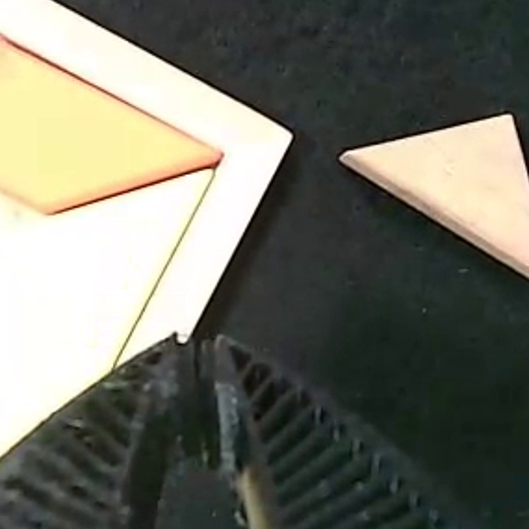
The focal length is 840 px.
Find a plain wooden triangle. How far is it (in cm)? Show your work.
Position in the image: (463, 190)
Edges: (443, 225), (511, 117)
Apparent span = sqrt((511 - 443)^2 + (225 - 117)^2) = 128 px
Actual span ≈ 2.6 cm
Depth = focal length * actual span / apparent span = 840 * 2.6 / 128 = 17.1 cm
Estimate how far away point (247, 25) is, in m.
0.172
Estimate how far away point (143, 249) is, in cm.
16.3
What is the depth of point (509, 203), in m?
0.168
